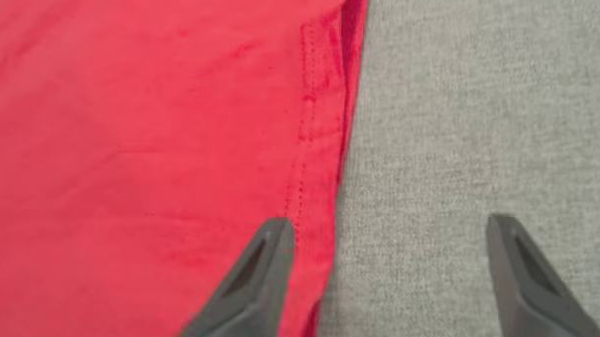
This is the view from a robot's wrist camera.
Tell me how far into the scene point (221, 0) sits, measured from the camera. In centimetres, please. 24.0 centimetres, roughly.
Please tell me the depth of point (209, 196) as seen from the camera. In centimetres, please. About 17.1 centimetres.
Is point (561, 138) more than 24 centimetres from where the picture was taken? Nope
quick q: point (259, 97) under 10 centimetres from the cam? Nope
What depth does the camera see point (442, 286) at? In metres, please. It's about 0.130 metres away.
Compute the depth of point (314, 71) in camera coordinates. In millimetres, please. Approximately 181 millimetres.
